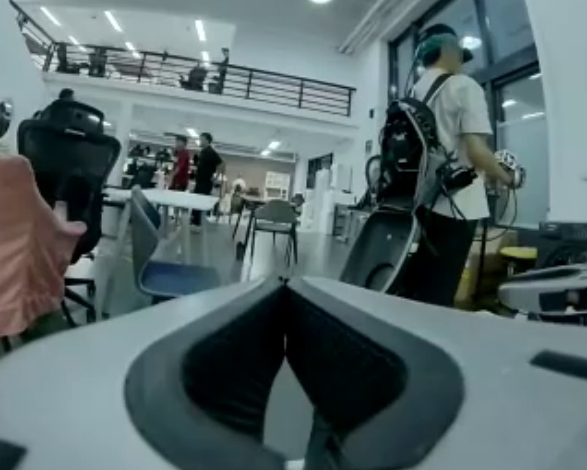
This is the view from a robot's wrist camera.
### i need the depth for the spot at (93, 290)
1.706 m

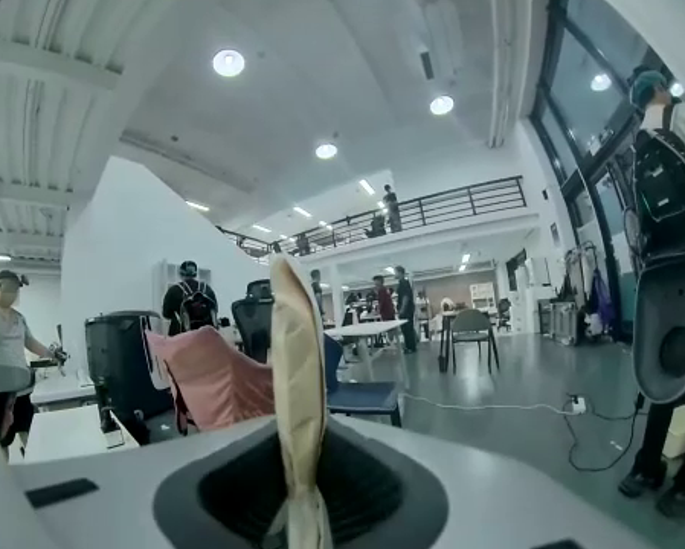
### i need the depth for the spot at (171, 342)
0.867 m

